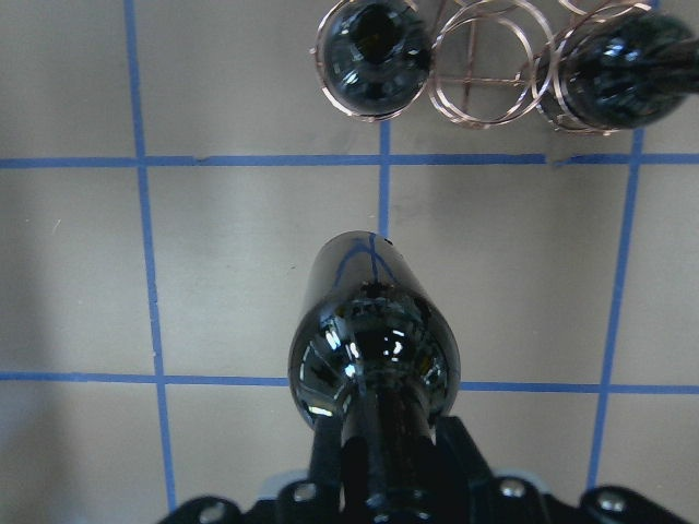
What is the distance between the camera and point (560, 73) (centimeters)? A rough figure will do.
approx. 36 cm
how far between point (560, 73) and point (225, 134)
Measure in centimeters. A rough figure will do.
approx. 31 cm
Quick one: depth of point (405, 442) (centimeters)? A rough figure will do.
approx. 15 cm
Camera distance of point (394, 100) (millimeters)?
approx. 326 mm
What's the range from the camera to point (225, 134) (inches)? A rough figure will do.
approx. 20 in
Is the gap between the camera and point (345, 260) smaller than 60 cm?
yes
